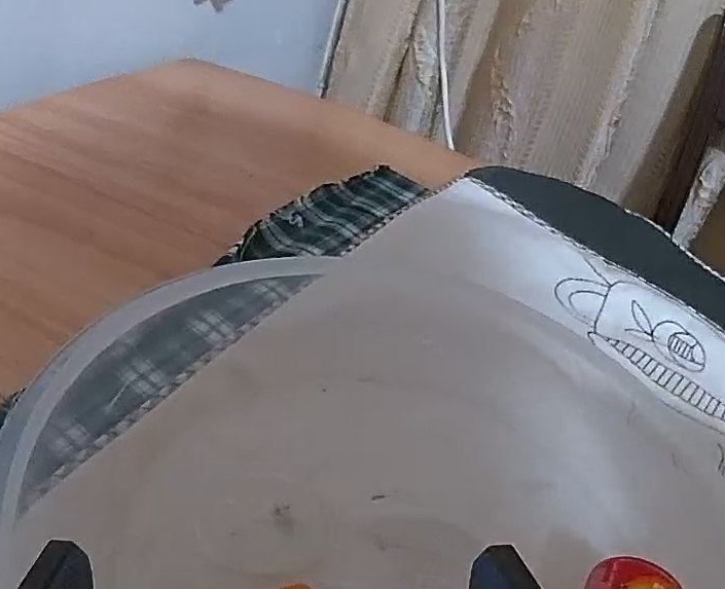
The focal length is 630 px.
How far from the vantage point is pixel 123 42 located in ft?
1.571

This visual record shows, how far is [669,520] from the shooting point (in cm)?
21.4

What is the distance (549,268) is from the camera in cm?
34.9

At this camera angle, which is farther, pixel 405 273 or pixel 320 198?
pixel 320 198

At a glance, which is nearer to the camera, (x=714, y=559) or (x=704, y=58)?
(x=714, y=559)

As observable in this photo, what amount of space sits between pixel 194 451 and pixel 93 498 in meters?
0.035

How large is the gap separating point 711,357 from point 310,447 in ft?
0.866

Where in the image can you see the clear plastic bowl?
(29, 405)

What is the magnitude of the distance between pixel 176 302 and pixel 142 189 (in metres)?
0.115

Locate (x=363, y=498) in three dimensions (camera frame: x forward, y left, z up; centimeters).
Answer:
(18.2, -0.1, -6.0)

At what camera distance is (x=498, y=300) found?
0.299 meters

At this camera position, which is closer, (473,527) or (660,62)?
(473,527)

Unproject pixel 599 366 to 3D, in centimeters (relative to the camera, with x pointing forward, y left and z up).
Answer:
(28.5, -11.3, -3.1)

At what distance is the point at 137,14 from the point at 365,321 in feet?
1.272

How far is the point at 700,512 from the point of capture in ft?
0.732

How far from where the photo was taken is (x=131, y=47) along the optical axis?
1.602ft

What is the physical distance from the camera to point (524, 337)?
28.1 cm

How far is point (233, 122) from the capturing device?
425 mm
